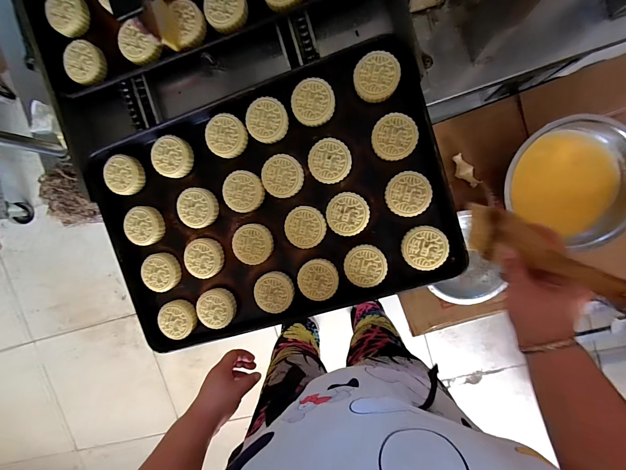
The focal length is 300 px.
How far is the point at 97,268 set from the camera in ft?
4.973

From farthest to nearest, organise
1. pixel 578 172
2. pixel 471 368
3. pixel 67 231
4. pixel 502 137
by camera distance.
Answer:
1. pixel 67 231
2. pixel 471 368
3. pixel 502 137
4. pixel 578 172

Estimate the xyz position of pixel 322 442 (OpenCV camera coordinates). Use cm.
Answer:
(0.8, 17.5, 25.2)

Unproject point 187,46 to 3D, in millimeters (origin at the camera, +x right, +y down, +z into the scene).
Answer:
(-215, -321, 511)

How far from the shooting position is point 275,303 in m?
0.530

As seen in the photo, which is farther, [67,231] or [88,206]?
[67,231]

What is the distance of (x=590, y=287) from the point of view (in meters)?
0.295

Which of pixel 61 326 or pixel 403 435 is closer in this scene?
pixel 403 435

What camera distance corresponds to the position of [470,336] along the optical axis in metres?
1.225

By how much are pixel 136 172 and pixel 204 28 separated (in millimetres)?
279

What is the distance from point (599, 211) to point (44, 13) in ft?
3.483

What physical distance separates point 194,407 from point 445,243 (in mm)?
454

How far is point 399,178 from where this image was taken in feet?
1.584

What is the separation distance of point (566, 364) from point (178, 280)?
23.36 inches

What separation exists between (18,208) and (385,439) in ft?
5.749

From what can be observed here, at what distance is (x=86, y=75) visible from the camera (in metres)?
0.535

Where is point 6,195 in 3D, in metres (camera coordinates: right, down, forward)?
(-1.307, -0.167, 1.278)

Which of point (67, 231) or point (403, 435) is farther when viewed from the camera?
point (67, 231)

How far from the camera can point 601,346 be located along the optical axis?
113.4 cm

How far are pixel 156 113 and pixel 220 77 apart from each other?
0.140m

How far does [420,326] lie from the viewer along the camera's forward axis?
65.6 centimetres

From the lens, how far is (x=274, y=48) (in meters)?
0.533

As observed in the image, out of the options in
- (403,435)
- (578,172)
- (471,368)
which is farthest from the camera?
(471,368)
